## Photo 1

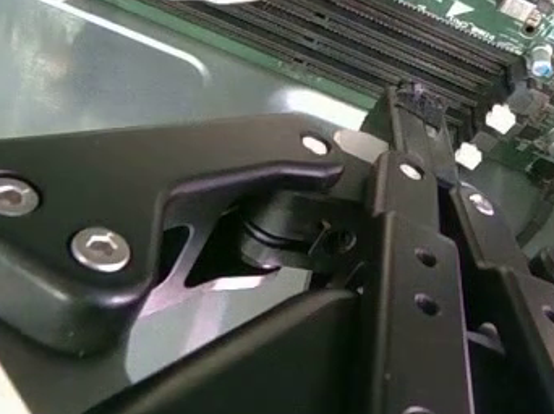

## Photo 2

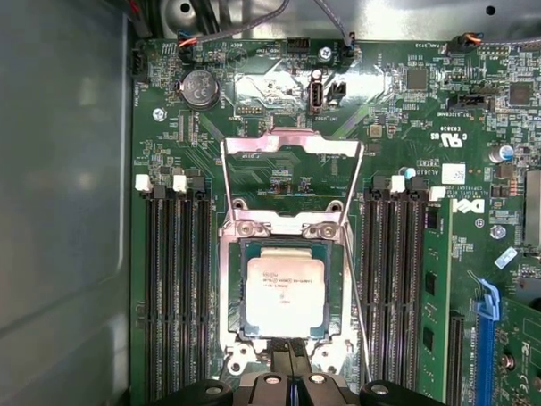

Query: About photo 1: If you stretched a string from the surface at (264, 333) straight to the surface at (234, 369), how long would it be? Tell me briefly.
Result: That's roughly 8 mm.
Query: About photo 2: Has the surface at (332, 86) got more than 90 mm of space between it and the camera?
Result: Yes
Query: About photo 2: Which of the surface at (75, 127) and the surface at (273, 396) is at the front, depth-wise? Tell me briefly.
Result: The closer one is the surface at (273, 396).
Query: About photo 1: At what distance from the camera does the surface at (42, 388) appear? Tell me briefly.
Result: Somewhere near 70 mm.
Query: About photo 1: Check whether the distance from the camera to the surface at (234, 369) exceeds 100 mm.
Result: No
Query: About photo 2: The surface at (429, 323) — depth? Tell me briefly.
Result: Estimated at 187 mm.
